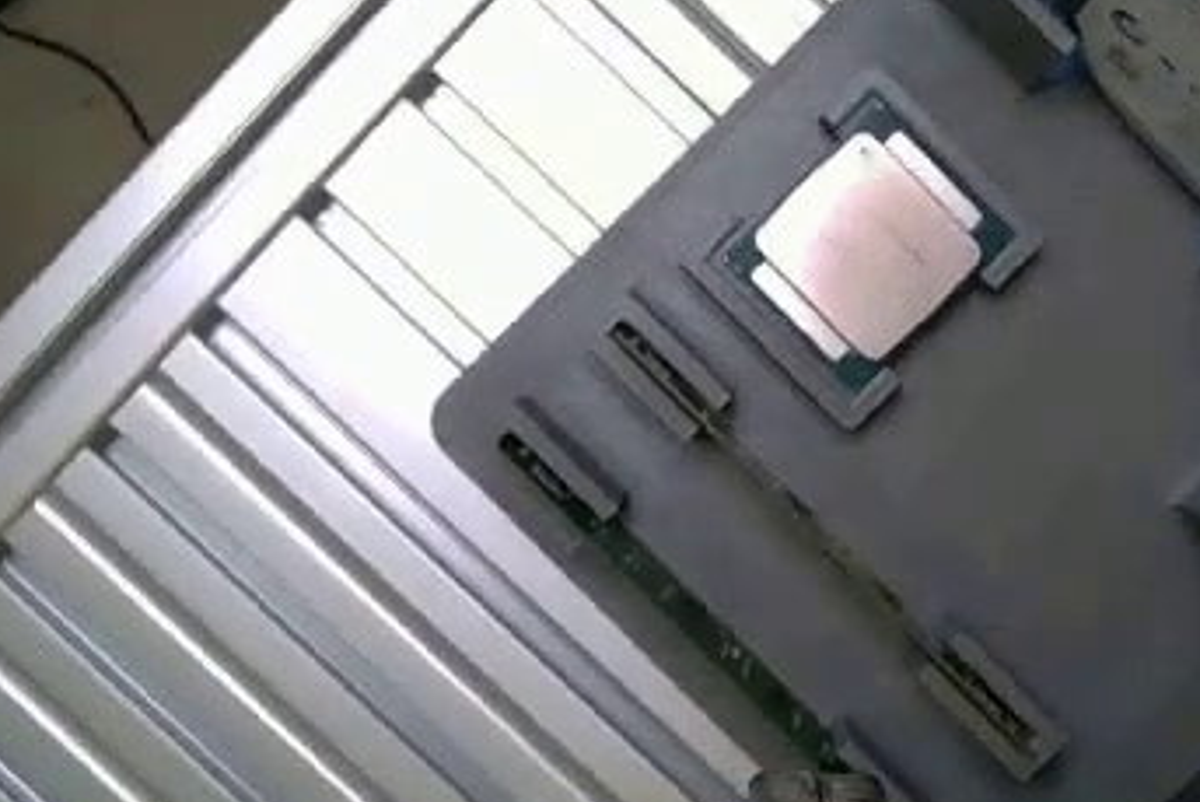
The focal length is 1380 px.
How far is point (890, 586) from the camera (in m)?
0.334
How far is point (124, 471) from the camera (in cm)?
35.2
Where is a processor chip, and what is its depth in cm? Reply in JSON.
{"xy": [865, 250], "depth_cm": 31.8}
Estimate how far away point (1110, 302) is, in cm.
33.2
